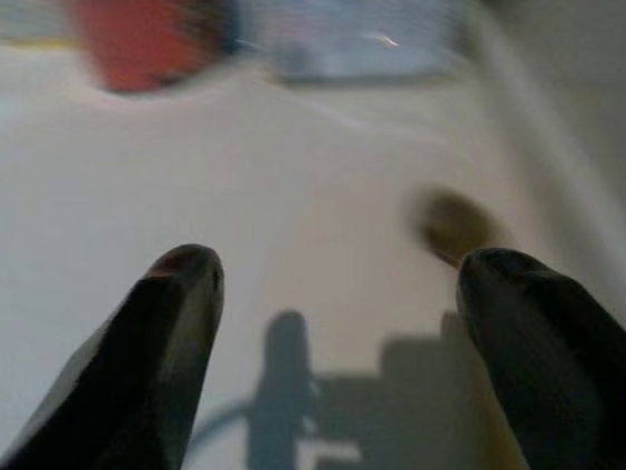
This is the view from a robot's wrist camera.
Q: For this image, determine the depth of point 531,307. Measure in centimetres.
A: 7.5
Q: If you stretched a string from point 129,358 straight to point 477,309, how long would it be? Measure in centimetres.
A: 6.9
Q: For point 477,309 and point 129,358, which is farther from the camera?
A: point 477,309
Q: Estimate the true distance between point 265,91 and point 366,161. Measure in centimetres.
A: 11.8
